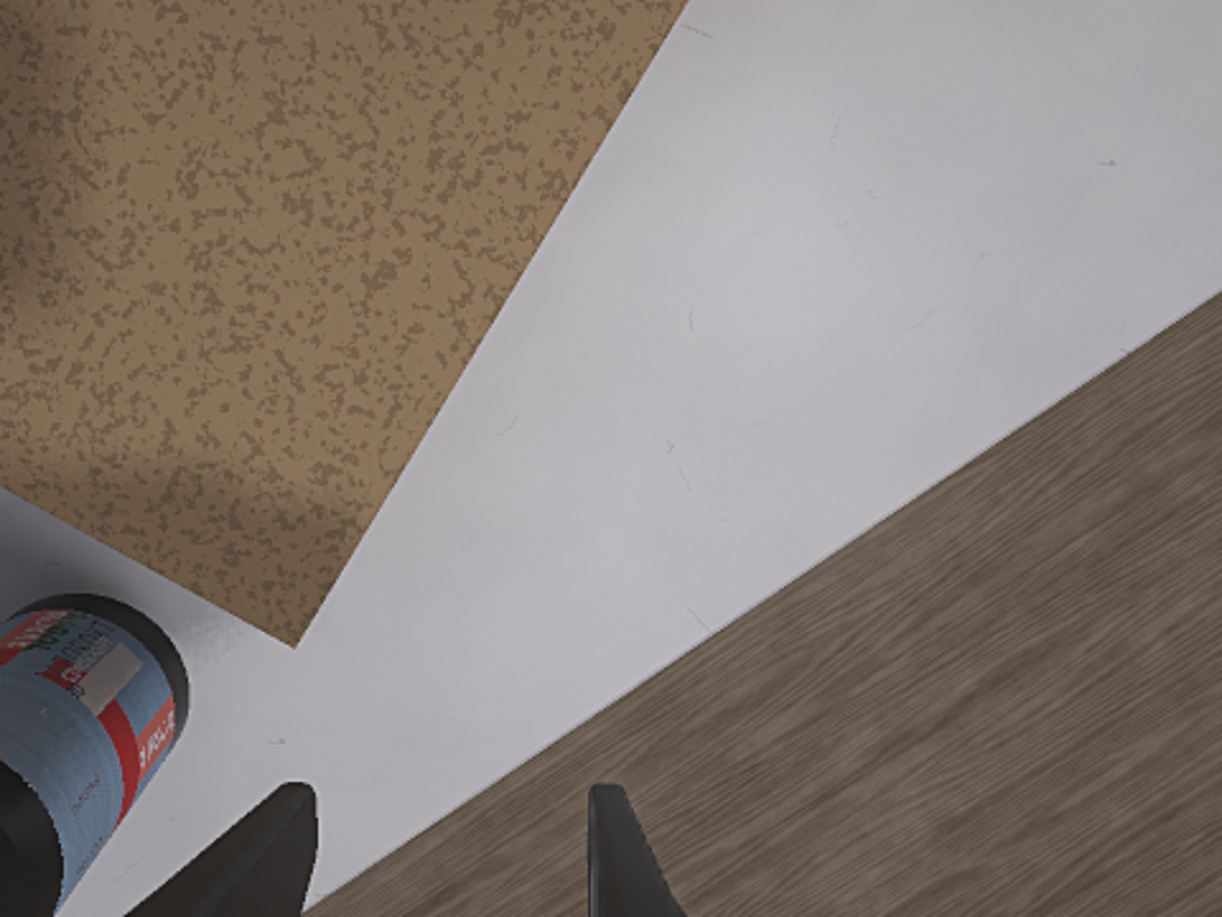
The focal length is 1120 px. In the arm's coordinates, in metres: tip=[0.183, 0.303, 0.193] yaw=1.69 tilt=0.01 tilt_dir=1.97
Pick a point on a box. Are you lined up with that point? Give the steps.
Box: pixel (182, 245)
Where the gripper would land: (518, 407)
Error right in the image ≈ -0.078 m
Error up in the image ≈ 0.048 m
Image right, in the arm's axes = (cos(yaw), sin(yaw)) = (cos(1.69), sin(1.69)) = (-0.119, 0.993)
Image up, in the arm's axes = (-sin(yaw), cos(yaw)) = (-0.993, -0.119)
Move = error right · image right + error up · image up = -0.078 · (-0.119, 0.993) + 0.048 · (-0.993, -0.119) = (-0.038, -0.083) m
New position = tip + move = (0.183, 0.303) + (-0.038, -0.083) = (0.145, 0.220) m
Distance to move = √((-0.038)² + (-0.083)²) = 0.091 m
Lined up (within 0.02 m)? 0.091 ≥ 0.02, so no
